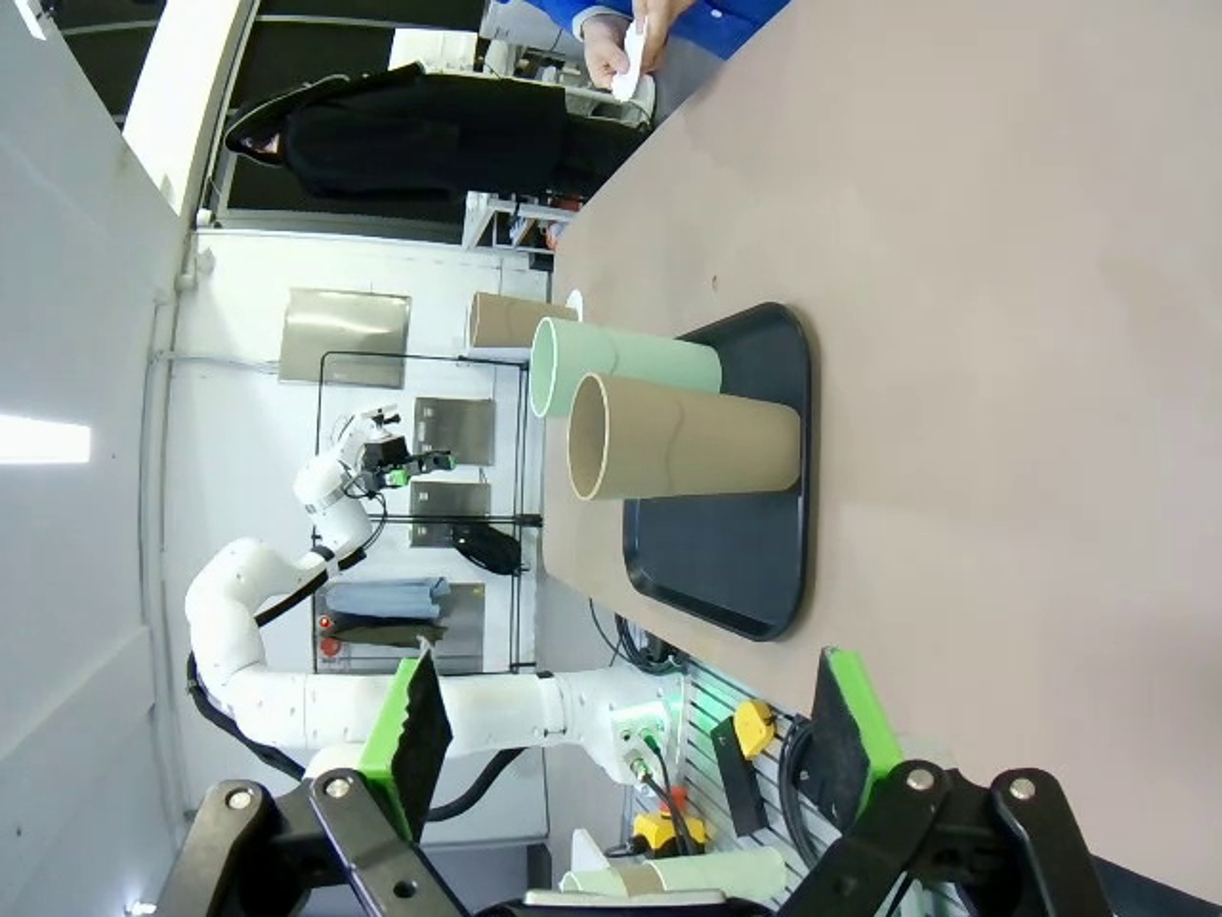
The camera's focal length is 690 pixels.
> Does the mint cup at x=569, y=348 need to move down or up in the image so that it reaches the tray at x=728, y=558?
down
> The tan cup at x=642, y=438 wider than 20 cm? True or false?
false
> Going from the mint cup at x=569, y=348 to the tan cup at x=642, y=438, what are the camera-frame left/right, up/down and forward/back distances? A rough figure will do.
right 5 cm; down 8 cm; back 11 cm
